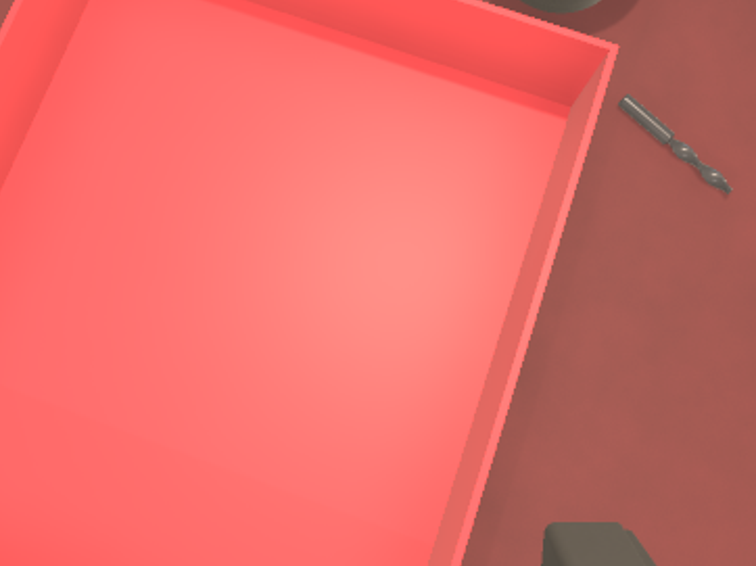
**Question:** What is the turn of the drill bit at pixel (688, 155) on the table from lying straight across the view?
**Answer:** Approximately 44°.

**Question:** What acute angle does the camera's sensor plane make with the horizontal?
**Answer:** Approximately 13°.

